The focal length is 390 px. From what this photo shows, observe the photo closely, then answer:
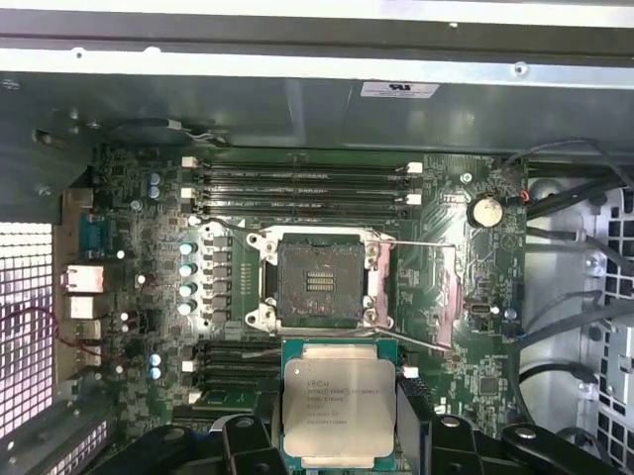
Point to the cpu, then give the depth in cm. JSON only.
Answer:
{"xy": [338, 402], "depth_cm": 14.5}

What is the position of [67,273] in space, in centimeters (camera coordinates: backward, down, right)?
(-24.5, 2.0, -15.7)

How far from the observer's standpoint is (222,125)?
22.9 centimetres

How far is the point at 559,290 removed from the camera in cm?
29.1

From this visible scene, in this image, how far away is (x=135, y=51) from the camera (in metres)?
0.12

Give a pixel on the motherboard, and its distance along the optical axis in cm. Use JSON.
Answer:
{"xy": [465, 332], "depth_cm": 27.8}

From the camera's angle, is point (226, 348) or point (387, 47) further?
point (226, 348)

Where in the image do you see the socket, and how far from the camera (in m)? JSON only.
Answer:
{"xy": [315, 281], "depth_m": 0.273}

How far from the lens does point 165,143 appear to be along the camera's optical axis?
0.27 metres

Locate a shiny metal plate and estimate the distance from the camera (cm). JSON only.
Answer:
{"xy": [450, 297], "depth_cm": 27.5}

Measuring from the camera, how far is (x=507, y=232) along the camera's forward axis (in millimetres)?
276

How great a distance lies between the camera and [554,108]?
0.580 ft

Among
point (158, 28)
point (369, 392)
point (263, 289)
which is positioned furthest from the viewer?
point (263, 289)

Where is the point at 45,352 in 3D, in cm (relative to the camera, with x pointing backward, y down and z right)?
(-23.2, 6.6, -16.3)

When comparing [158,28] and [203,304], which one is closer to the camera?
[158,28]

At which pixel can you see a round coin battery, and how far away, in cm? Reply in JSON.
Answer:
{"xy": [483, 210], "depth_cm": 26.9}

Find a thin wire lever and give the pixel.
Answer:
(416, 243)

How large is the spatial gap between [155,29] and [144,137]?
0.14m

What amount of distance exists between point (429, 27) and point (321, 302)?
0.621 feet

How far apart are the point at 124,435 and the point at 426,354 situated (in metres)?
0.22

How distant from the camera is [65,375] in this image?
9.84 inches

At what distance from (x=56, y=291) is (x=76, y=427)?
85 millimetres

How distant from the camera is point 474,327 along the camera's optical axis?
0.911ft
